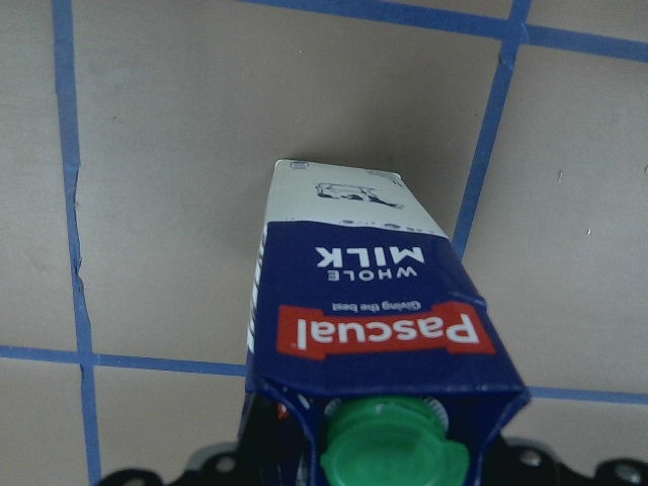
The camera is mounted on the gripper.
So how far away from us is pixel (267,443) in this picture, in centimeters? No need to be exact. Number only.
12
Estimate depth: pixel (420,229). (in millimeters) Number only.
181
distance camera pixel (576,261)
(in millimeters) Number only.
313
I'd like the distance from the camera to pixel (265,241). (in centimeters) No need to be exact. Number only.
17
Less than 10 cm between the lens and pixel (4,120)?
nope
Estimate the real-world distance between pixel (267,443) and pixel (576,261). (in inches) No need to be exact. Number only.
10
